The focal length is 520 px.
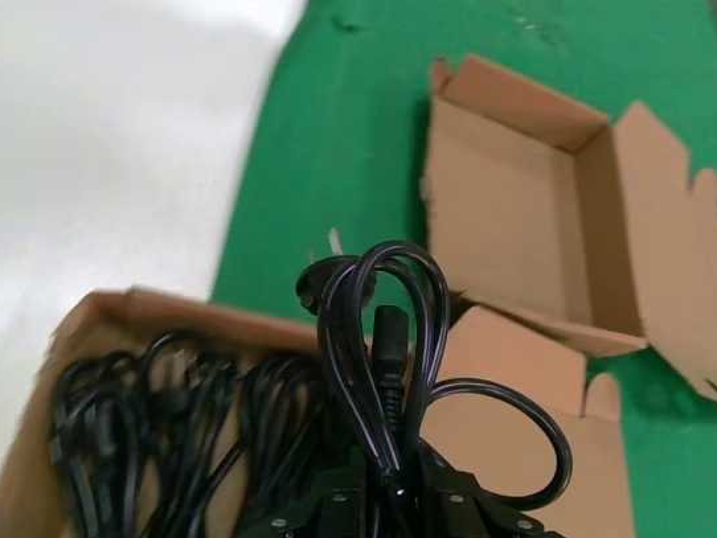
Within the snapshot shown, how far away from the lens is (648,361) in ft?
1.622

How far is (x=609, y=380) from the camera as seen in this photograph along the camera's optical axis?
0.448 meters

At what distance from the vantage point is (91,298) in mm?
296

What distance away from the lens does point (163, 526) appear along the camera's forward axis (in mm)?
275

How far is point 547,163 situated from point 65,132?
45.0cm

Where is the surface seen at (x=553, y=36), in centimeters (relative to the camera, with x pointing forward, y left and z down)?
(66.1, -24.8, -29.6)

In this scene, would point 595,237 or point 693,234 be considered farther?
point 693,234

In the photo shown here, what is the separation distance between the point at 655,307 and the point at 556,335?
4.86 inches

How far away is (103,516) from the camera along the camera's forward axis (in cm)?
25.9

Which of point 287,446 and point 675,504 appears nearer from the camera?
point 287,446

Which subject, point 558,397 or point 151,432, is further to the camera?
point 558,397

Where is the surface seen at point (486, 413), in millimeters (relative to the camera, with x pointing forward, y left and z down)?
(365, -90, 102)

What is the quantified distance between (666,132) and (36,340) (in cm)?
65.0

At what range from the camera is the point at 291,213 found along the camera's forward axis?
412 mm

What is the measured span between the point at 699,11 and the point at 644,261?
0.628 meters

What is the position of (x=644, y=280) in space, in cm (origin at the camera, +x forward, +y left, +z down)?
(47.1, -26.1, 1.1)

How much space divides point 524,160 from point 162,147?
0.354 m

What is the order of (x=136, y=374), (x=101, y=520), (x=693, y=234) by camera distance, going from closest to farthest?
1. (x=101, y=520)
2. (x=136, y=374)
3. (x=693, y=234)

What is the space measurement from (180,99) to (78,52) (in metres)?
0.082

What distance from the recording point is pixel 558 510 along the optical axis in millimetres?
376

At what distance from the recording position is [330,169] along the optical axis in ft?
1.455

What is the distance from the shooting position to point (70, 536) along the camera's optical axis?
27.6cm

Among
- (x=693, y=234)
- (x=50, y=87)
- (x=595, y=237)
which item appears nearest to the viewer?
(x=50, y=87)
